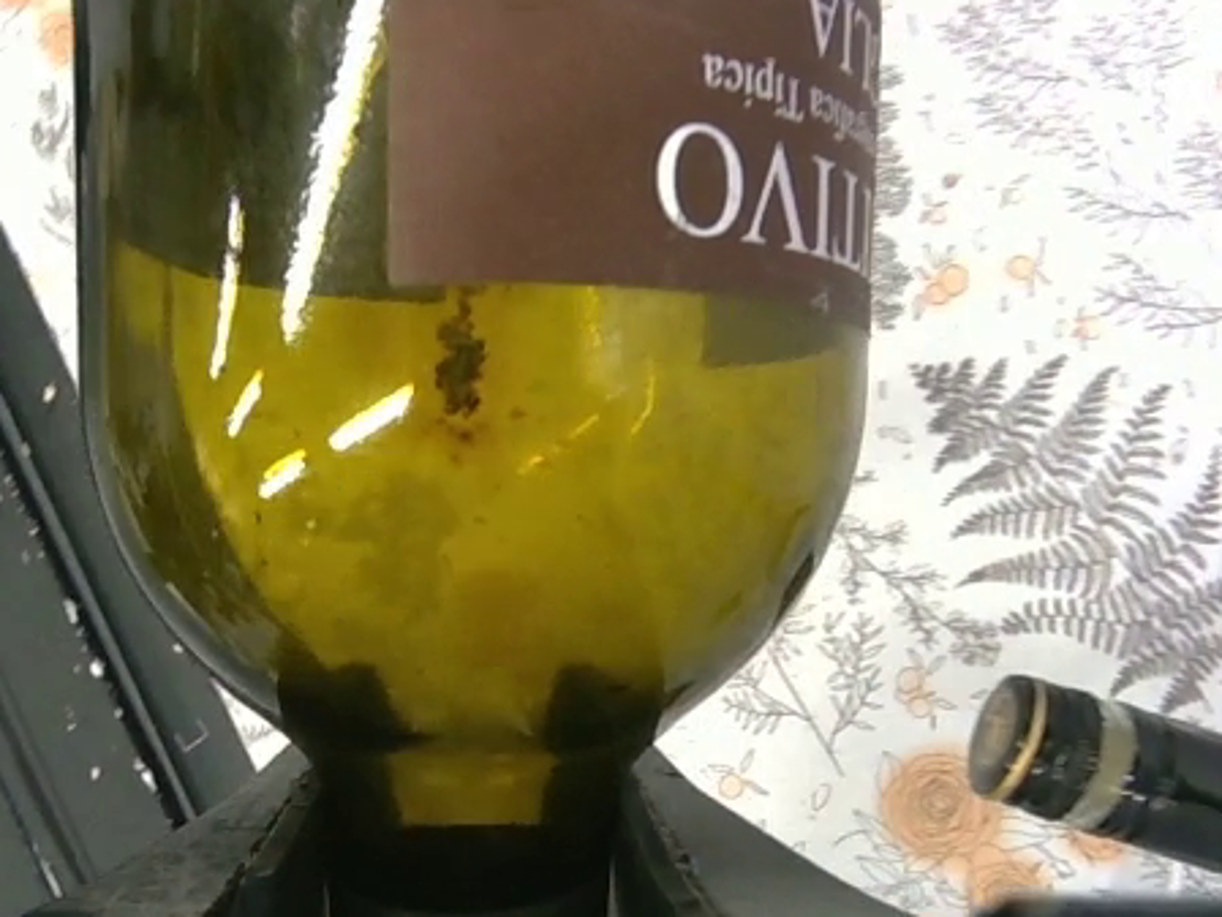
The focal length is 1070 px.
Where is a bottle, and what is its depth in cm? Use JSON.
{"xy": [1149, 782], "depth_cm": 21.5}
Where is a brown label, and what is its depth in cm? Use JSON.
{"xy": [635, 104], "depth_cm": 7.0}
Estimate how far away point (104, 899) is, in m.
0.081
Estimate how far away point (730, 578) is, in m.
0.087
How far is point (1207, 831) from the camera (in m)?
0.215
